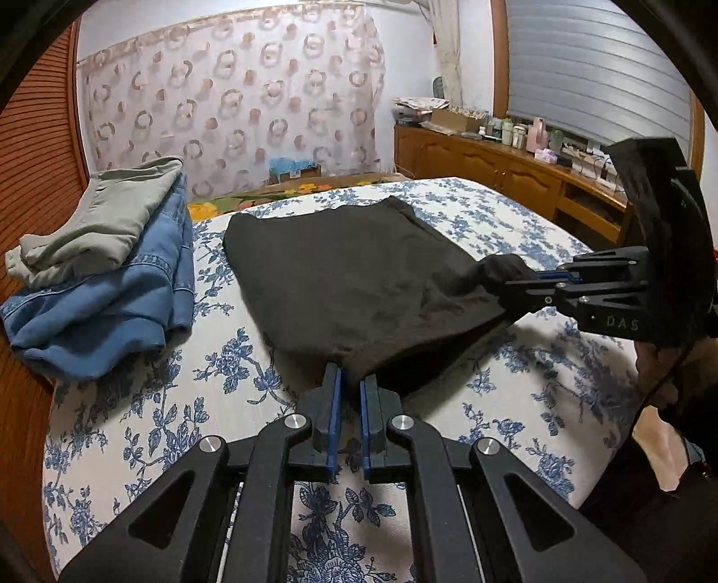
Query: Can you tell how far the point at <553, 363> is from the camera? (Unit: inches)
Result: About 6.5 inches from the camera.
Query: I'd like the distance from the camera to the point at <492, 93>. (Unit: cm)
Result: Its depth is about 137.0 centimeters.
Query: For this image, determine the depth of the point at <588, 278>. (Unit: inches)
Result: It's about 6.1 inches away.
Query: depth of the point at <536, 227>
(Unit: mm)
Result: 344 millimeters, roughly.
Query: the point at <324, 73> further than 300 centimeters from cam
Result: Nope.
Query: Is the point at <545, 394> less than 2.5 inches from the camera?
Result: Nope.
